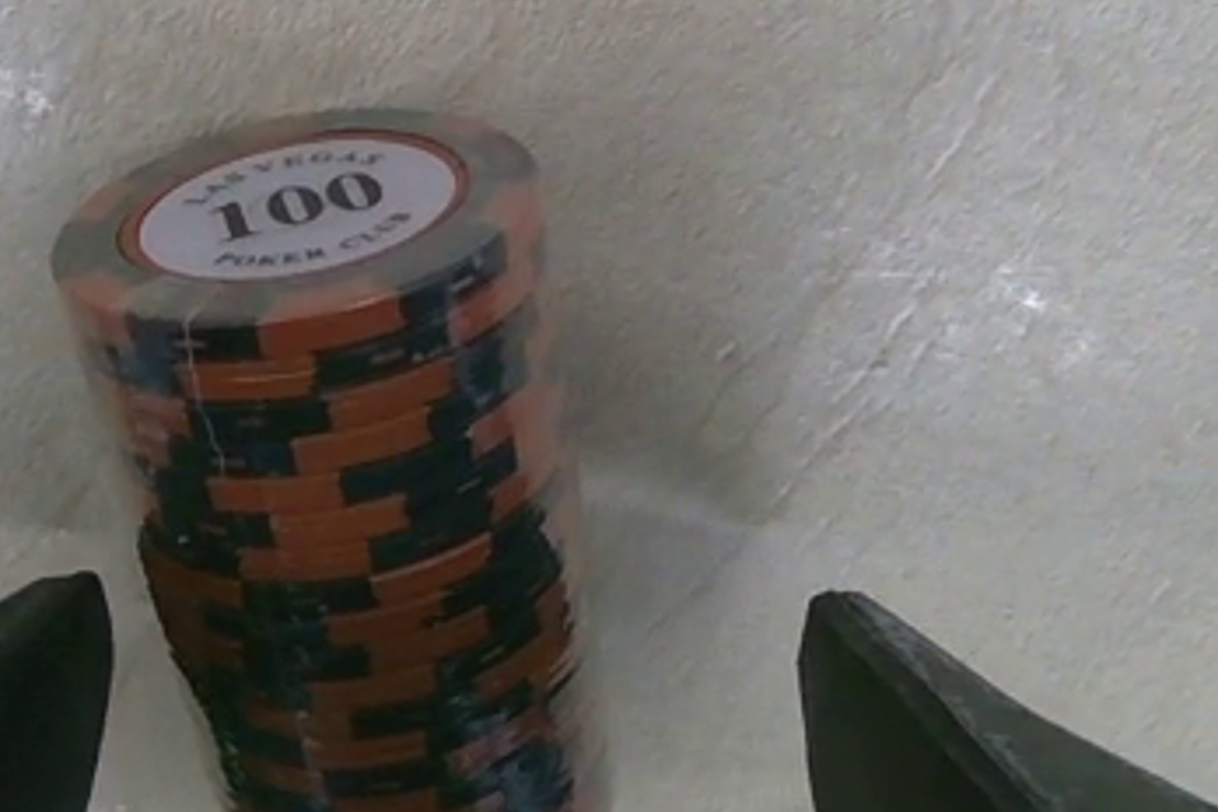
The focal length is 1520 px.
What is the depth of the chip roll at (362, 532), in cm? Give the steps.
Actual span ≈ 3.6 cm
Endpoints: (140, 556), (572, 510)
Apparent span = √((572 - 140)² + (556 - 510)²) = 434 px
Depth = focal length · actual span / apparent span = 1520 · 3.6 / 434 = 12.6 cm
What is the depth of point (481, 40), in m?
0.14
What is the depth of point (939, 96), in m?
0.14
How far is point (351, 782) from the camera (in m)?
0.13
